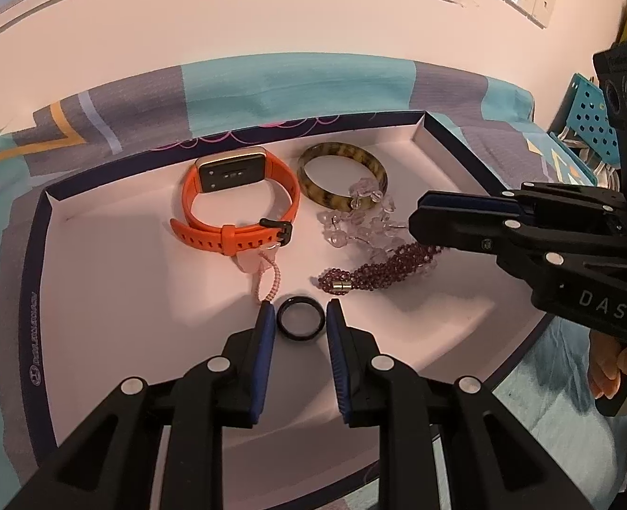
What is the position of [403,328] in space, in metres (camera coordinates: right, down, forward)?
(0.046, 0.038, 0.140)

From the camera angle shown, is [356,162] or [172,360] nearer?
[172,360]

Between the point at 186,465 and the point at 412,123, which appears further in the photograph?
the point at 412,123

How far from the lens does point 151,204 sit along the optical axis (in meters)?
0.155

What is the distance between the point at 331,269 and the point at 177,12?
229 mm

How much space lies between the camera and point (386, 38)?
0.801ft

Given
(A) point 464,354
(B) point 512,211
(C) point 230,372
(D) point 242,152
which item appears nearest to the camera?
(C) point 230,372

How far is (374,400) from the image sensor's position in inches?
2.70

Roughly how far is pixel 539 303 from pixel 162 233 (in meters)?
0.179

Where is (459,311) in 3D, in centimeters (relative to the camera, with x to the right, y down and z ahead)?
(8.4, 3.3, 15.0)

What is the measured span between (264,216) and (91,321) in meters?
0.114

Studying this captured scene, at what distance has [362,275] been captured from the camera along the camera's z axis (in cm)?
15.1

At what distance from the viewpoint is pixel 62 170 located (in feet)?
0.589

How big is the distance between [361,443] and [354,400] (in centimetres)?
5.9

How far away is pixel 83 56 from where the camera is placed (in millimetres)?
135

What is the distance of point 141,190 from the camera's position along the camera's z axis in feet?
0.508

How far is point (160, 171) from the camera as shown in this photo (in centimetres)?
15.4

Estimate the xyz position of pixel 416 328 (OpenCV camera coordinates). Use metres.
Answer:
(0.054, 0.039, 0.141)

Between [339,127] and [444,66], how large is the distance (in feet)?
0.802

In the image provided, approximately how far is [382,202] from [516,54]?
0.461m

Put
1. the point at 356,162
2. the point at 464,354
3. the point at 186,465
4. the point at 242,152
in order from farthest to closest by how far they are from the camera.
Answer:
the point at 356,162 → the point at 242,152 → the point at 464,354 → the point at 186,465

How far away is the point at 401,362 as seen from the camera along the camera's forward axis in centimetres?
7.8

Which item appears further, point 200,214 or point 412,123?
point 412,123
